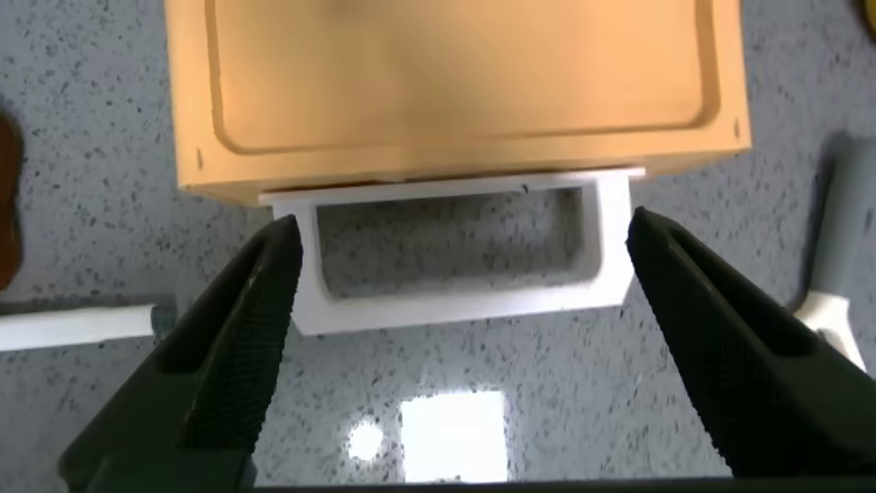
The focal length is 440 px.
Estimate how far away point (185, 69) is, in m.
0.137
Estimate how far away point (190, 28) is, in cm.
13.7
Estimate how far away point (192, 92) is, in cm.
13.6
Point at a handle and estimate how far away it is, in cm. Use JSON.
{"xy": [459, 296], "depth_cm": 17.9}
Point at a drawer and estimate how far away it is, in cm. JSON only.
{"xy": [459, 82], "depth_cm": 14.7}
